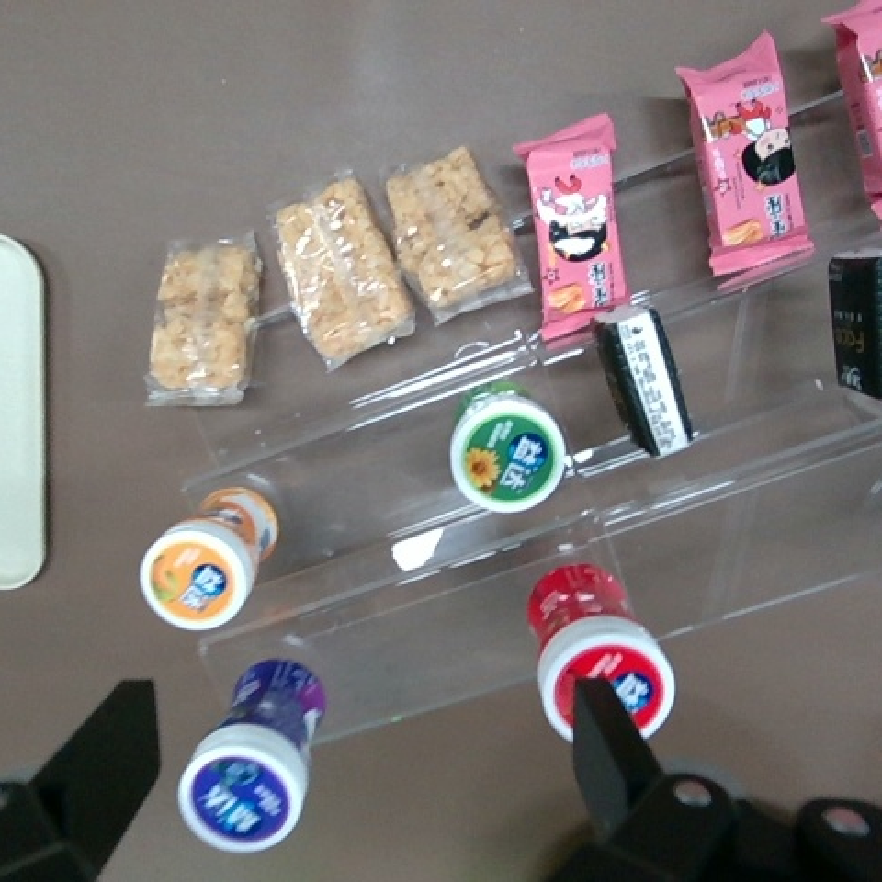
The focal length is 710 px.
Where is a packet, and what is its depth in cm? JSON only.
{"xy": [757, 221], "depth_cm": 41.0}
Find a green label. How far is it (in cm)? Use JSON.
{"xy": [508, 460], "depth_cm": 33.9}
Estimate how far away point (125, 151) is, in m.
0.483
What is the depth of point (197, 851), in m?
0.594
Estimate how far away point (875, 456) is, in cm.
49.3
